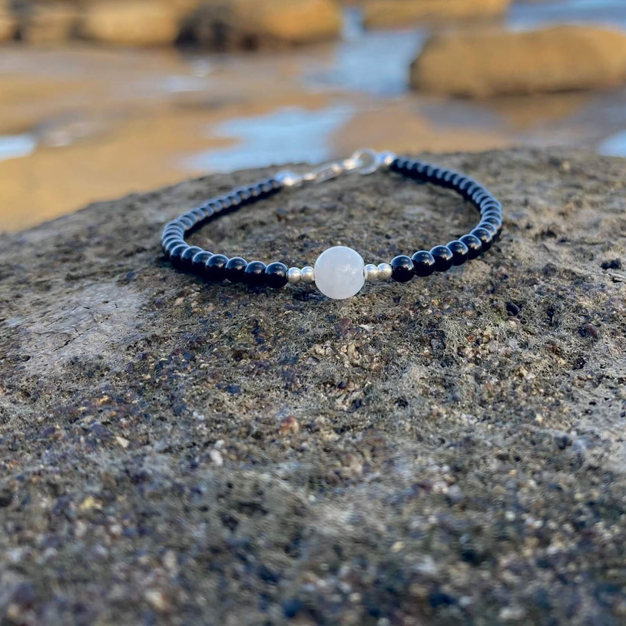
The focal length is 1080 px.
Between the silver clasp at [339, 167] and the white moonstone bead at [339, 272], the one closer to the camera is the white moonstone bead.
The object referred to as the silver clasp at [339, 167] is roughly 0.025 meters long.
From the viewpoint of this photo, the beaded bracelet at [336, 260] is 0.178 meters away.
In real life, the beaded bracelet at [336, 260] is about 0.058 meters long.
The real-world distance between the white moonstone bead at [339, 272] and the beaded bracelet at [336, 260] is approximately 0.002 meters.
